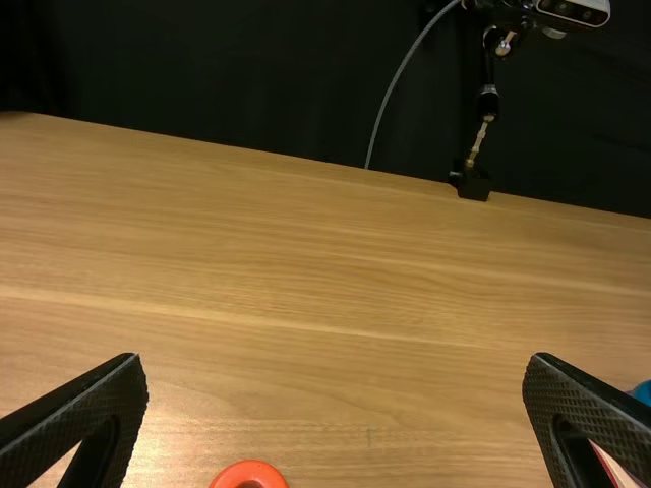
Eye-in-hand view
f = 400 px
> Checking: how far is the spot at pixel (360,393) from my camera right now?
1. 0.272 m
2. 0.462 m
1. 0.272 m
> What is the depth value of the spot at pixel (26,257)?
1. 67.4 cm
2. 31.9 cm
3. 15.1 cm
2. 31.9 cm
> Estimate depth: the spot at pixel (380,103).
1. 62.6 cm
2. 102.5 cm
1. 62.6 cm
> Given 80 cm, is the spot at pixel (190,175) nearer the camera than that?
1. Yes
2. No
1. Yes
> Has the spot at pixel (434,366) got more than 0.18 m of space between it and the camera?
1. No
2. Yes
2. Yes
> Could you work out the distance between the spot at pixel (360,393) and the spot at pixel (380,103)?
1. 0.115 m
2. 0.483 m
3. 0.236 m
2. 0.483 m
